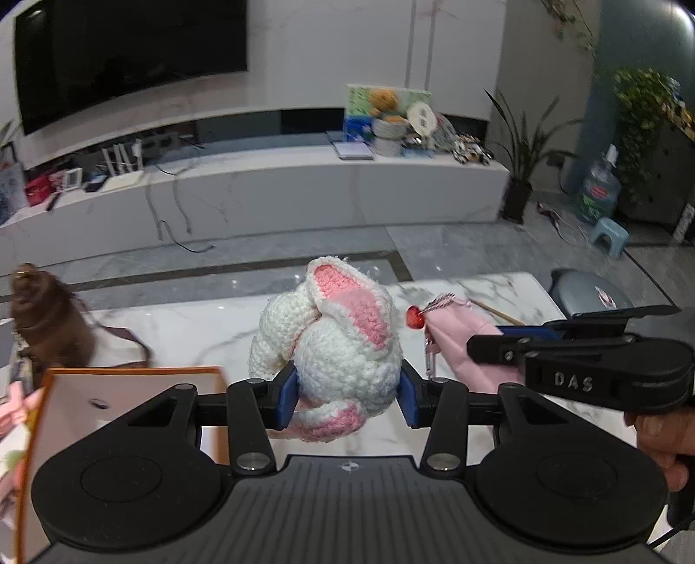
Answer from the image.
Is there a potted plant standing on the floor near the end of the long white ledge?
Yes, a potted plant with long leaves stands there.
In this image, which is closer: the grey round stool at (587,295) or the marble table at (209,330)?
the marble table
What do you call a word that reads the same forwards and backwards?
A palindrome
In this image, which is closer: the orange box at (130,391) or pixel (309,344)?
pixel (309,344)
How far apart are the grey round stool at (587,295) and the orange box at (130,391) in real space, point to point?
77.0 cm
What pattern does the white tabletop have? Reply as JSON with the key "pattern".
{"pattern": "grey marble veining"}
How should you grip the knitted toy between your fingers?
Gently, without pulling the yarn
